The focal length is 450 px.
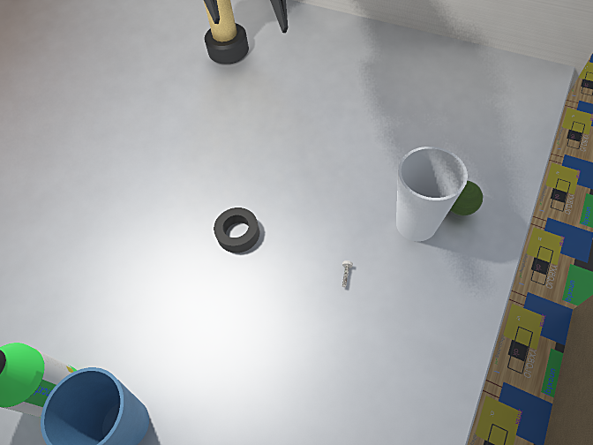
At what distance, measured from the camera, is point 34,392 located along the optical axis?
406mm

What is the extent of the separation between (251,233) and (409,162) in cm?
20.1

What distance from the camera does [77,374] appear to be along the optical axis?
0.395m

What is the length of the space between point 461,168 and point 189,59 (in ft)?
1.624

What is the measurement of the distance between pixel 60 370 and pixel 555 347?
46.31 inches

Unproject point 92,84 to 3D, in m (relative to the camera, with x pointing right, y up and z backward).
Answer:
(-0.334, 0.226, -0.729)

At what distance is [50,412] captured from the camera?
38.5 cm

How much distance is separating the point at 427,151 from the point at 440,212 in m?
0.067

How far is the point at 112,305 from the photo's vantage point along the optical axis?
1.724ft

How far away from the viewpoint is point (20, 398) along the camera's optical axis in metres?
0.396

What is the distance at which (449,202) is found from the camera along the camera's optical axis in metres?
0.459

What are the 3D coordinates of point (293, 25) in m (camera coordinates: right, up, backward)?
(-0.005, 0.340, -0.771)

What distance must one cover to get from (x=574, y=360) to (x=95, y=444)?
1.081 m

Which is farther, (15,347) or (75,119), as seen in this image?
(75,119)

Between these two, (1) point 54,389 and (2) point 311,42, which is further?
(2) point 311,42

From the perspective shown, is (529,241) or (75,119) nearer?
(75,119)

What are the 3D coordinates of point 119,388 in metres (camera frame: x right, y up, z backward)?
(-0.152, -0.143, -0.385)

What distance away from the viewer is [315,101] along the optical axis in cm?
67.3

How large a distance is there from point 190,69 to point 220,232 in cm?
33.2

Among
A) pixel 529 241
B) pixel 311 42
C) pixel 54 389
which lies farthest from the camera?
pixel 529 241

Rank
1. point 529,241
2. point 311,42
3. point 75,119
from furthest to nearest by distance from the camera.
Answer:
point 529,241
point 311,42
point 75,119

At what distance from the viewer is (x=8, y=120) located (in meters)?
0.698

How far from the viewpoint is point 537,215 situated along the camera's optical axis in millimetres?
1373
